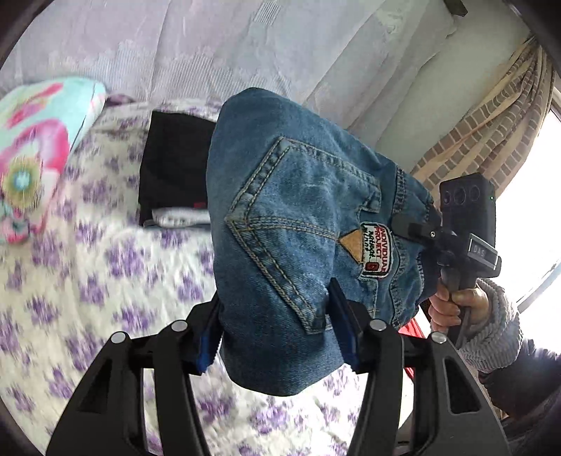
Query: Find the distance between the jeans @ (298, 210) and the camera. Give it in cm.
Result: About 11 centimeters.
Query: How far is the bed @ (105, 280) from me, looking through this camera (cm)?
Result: About 24 centimeters.
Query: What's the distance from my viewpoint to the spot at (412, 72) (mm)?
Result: About 572 millimeters.
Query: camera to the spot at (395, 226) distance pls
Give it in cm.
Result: About 16 centimeters.
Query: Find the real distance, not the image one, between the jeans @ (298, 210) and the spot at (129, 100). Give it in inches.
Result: About 24 inches.
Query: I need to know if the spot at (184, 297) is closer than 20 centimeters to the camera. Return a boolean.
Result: False
